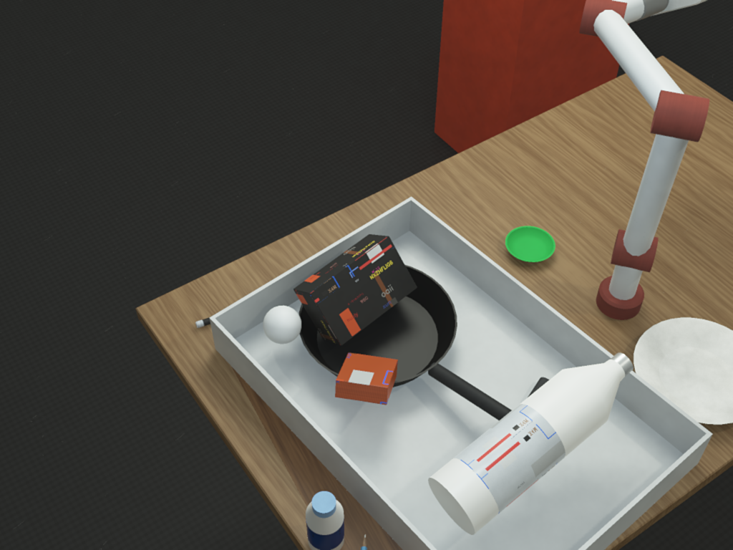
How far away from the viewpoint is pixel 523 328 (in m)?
1.50

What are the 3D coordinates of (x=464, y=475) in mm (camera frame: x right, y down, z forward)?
(120, 245, 1184)

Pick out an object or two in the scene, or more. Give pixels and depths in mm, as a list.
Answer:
- box (355,288): 1426 mm
- bottle (325,522): 1198 mm

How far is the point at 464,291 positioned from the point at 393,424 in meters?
0.28

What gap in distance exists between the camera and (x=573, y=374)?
125.3cm

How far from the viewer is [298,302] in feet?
5.04

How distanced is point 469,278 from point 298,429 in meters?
0.40

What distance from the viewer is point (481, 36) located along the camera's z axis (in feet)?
7.88

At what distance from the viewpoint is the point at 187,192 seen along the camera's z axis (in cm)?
262.7

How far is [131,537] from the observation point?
6.399 feet

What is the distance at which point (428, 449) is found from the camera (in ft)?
4.45

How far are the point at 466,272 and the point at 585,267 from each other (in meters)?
0.20

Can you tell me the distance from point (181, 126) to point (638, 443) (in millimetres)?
1844

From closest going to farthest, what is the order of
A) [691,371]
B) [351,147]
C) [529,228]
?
[691,371]
[529,228]
[351,147]

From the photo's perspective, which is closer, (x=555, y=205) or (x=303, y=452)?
(x=303, y=452)

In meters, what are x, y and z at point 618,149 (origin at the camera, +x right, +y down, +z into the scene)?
(0.466, -0.233, 1.790)

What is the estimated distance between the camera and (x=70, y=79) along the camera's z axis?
2.96m

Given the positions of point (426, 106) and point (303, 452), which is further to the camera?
point (426, 106)
